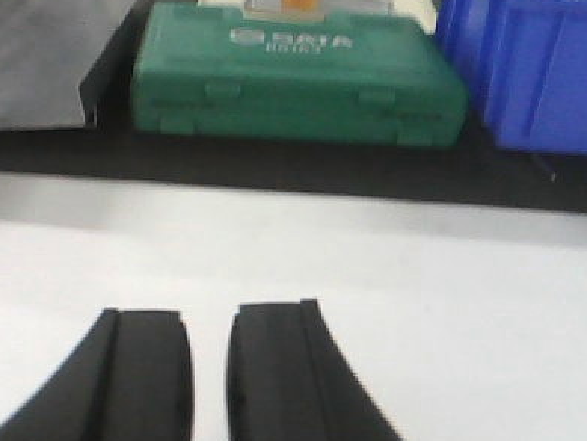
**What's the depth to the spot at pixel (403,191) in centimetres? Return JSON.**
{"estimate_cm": 77.8}

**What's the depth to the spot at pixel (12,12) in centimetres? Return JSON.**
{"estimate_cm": 103.1}

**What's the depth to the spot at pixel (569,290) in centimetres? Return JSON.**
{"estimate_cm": 67.9}

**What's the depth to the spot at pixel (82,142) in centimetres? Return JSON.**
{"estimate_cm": 75.7}

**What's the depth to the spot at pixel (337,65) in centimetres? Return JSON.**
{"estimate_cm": 78.6}

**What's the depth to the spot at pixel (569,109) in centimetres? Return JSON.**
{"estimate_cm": 78.8}

